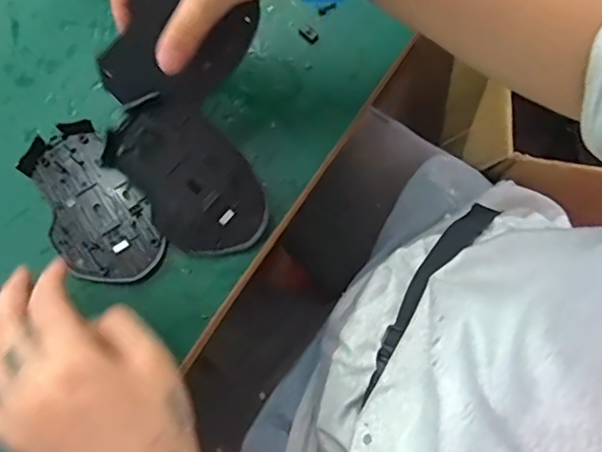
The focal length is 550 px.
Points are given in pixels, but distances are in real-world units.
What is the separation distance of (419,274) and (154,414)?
0.719ft

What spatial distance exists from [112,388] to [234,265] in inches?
4.87

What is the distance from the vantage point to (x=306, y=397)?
46.6cm

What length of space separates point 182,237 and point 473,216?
25.8cm

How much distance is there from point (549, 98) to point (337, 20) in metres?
0.159

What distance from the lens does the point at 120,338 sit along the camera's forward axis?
30.0 cm

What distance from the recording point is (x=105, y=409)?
10.76 inches

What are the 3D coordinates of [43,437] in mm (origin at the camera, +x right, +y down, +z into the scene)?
(-130, 106, 276)

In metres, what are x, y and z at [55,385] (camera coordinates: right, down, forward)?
(-0.121, 0.079, 0.271)

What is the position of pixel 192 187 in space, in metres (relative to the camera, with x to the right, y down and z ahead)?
(-0.073, -0.026, 0.369)

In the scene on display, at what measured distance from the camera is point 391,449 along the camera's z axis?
1.123 feet

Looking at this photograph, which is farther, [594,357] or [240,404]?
[240,404]

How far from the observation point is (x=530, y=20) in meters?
0.330

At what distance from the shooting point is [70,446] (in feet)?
0.896

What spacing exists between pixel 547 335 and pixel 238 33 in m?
0.248

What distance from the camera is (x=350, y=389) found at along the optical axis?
16.14 inches

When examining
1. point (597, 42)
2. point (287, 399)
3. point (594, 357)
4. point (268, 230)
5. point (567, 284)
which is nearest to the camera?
point (594, 357)

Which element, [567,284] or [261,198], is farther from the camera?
[261,198]

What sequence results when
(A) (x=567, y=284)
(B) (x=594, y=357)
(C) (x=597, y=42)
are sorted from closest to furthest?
(B) (x=594, y=357) < (A) (x=567, y=284) < (C) (x=597, y=42)

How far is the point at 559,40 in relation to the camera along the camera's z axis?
13.21 inches

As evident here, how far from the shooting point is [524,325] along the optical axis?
28.8 cm

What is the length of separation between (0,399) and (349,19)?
13.20 inches

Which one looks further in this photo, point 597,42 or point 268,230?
point 268,230
